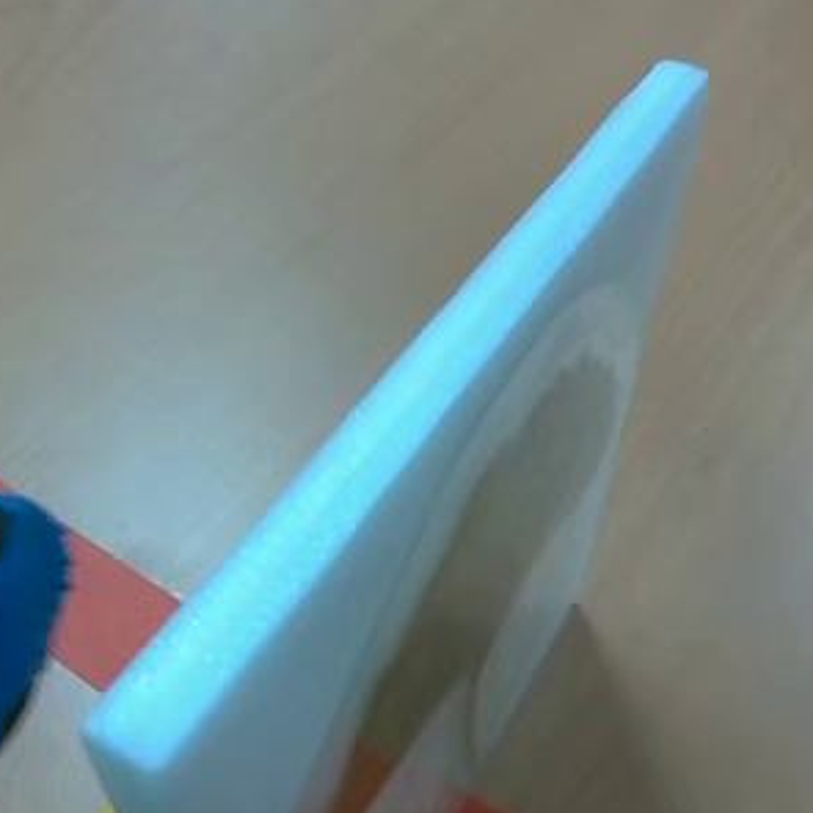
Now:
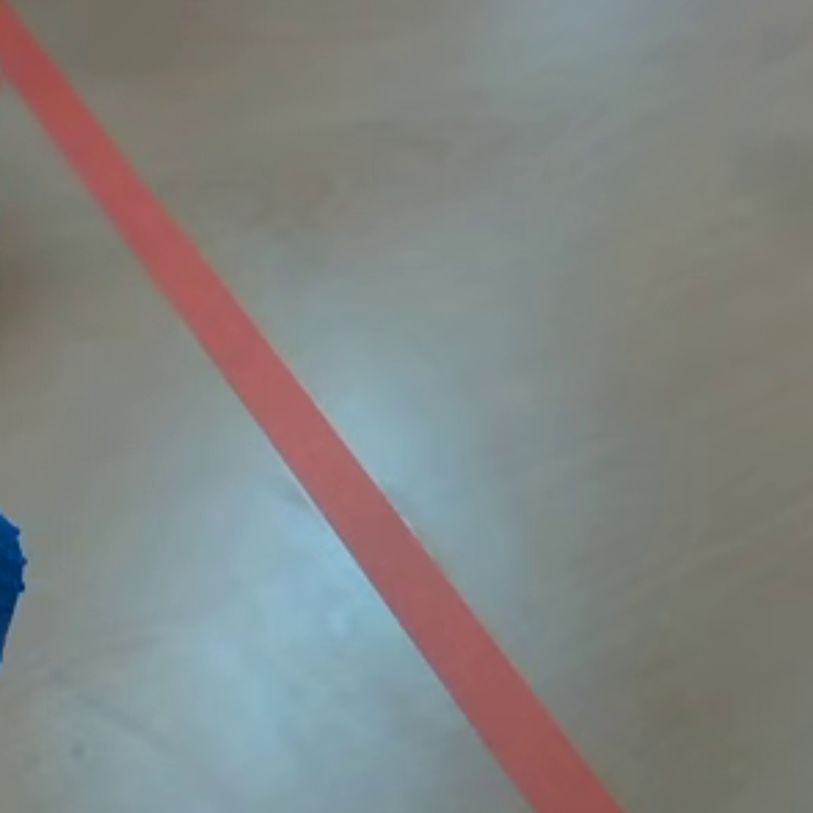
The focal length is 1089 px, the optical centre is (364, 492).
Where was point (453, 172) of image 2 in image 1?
[74, 31]
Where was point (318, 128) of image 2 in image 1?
out of view
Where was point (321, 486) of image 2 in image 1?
hidden
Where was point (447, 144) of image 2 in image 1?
out of view
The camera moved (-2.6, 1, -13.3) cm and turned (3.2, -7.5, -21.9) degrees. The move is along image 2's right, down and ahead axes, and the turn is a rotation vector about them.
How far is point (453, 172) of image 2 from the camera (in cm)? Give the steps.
In image 1: (74, 31)
Lens distortion: small
Without the rotation = (74, 31) rotated by (-3.2, 7.5, 21.9) degrees = (396, 61)
Disparity in y = 61 - 172 = -111 px
Pixels from centre = 61 - 492 = -431 px
Depth = (focal length * move down - pixels from centre * move ahead) / disparity = (1089 * 1 - (-431) * (-13.3)) / (-111) = (1089 - 5732.3) / (-111) = -4643.3 / (-111) = 41.8 cm
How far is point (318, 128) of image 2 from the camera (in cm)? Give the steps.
In image 1: out of view, so can't triangulate
Estimated depth ~ 41.6 cm
